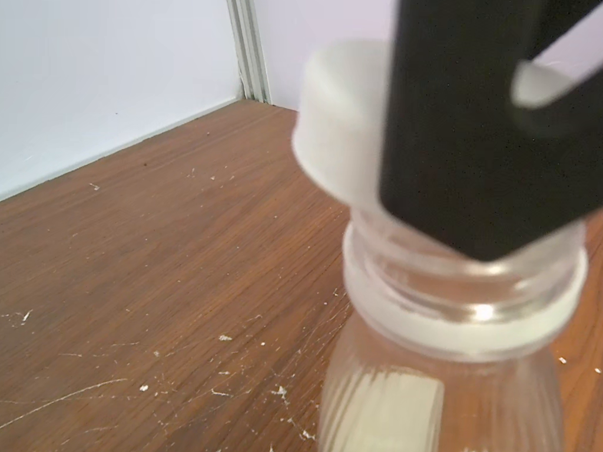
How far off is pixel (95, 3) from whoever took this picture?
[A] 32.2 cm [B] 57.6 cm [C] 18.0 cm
[B]

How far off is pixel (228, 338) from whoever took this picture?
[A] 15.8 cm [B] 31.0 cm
[B]

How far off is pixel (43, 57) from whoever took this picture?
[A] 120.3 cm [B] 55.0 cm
[B]

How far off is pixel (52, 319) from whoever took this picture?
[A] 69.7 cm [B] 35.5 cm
[B]

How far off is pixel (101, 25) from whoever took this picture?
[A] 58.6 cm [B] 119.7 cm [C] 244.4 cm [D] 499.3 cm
[A]

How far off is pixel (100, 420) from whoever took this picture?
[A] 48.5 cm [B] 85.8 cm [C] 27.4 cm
[C]

